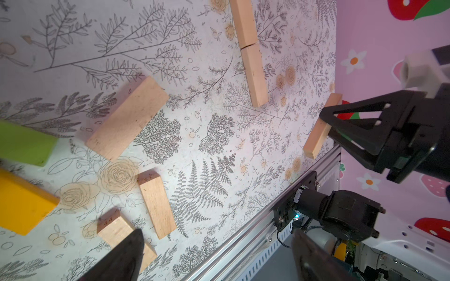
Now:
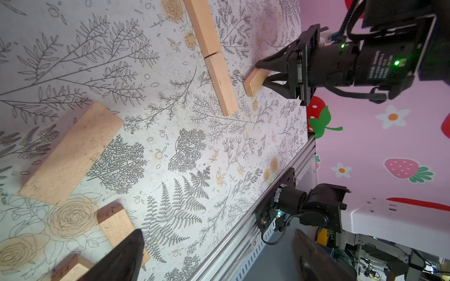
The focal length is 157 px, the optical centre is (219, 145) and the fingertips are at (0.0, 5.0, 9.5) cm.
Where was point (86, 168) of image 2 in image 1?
[135, 133]
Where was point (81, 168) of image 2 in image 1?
[131, 133]
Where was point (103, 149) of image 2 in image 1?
[149, 120]
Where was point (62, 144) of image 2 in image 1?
[119, 109]
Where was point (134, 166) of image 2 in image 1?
[171, 140]
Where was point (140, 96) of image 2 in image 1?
[182, 77]
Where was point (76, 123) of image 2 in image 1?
[130, 94]
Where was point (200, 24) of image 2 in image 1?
[241, 17]
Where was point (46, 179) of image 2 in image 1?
[105, 136]
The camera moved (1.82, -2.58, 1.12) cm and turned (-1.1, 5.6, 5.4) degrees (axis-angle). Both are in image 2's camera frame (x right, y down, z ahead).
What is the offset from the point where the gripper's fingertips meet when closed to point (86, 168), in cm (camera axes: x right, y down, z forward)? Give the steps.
Same point in image 1: (135, 133)
Lens distortion: small, but non-square pixels can throw off triangulation
Depth ≈ 14.7 cm
Right of the camera ≈ -12.4 cm
Down from the camera ≈ 2.0 cm
From the fingertips = (right, down, depth) - fingertips = (-12.4, 2.0, 14.7) - (0.0, 5.0, 9.5) = (-12.4, -3.0, 5.2) cm
Between the fingers? no
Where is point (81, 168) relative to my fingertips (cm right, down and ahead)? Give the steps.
Same point in image 1: (131, 133)
Lens distortion: small
Corrected for the turn = (131, 133) rotated by (1.1, -5.6, -5.4) degrees = (109, 139)
Disparity in y = 139 - 168 = -29 px
Pixels from centre = 139 - 145 = -6 px
Depth = (focal length · move down - pixels from centre · move ahead) / disparity = (157 · (-2.58) - (-6) · 1.12) / (-29) = (-405.06 - (-6.72)) / (-29) = -398.34 / (-29) = 13.7 cm
Right of the camera = (x - centre x) · depth / focal length = (81 - 219) · 13.7 / 157 = -12.0 cm
Down from the camera = (y - centre y) · depth / focal length = (168 - 145) · 13.7 / 157 = 2.0 cm
From the fingertips = (right, down, depth) - fingertips = (-12.0, 2.0, 13.7) - (0.0, 5.0, 9.5) = (-12.0, -3.0, 4.2) cm
Between the fingers? no
